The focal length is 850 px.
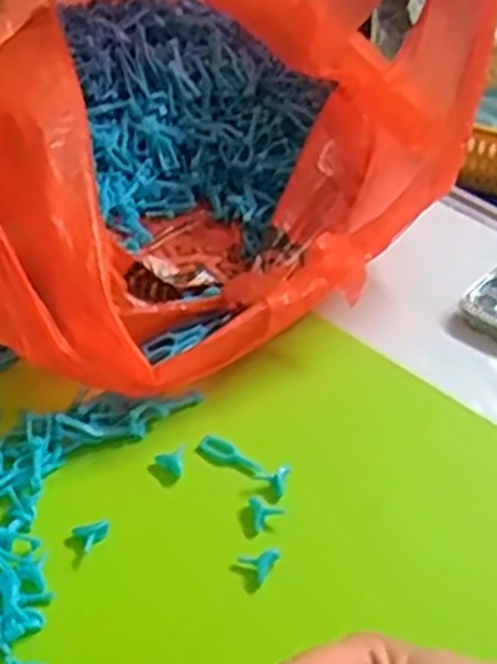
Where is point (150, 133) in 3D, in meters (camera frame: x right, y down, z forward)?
(-0.072, -0.145, 0.624)

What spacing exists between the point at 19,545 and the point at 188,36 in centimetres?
41.5

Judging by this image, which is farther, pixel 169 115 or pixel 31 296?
pixel 169 115

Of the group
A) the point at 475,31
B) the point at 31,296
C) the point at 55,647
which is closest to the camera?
the point at 55,647

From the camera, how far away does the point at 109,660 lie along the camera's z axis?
37.8 centimetres

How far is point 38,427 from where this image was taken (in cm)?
46.0

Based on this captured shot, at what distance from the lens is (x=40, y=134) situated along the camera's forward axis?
0.503 meters

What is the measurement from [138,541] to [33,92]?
0.288m

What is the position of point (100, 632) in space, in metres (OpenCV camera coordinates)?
(-0.069, 0.140, 0.388)

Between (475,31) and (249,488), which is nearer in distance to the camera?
(249,488)

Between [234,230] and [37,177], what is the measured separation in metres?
0.161

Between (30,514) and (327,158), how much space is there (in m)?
0.308

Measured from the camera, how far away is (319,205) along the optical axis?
572 mm

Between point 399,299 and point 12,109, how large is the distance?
0.271 metres

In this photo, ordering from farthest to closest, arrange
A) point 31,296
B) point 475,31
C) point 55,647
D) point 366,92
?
point 366,92, point 475,31, point 31,296, point 55,647

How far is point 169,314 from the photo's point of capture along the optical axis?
20.05 inches

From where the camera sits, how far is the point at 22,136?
1.652ft

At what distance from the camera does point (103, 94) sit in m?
0.629

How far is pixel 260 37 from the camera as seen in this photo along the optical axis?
0.665 metres

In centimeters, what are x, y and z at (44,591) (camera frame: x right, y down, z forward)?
(-9.8, 12.5, 40.0)

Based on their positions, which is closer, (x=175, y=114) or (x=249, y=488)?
(x=249, y=488)

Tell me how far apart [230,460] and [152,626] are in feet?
0.332

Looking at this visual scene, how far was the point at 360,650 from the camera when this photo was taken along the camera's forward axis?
1.012 feet
